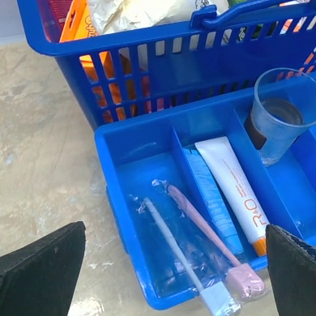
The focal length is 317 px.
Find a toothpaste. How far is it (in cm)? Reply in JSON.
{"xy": [234, 189], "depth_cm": 38.6}
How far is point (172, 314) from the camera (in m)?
0.347
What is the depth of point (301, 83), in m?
0.373
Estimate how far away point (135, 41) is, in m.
0.252
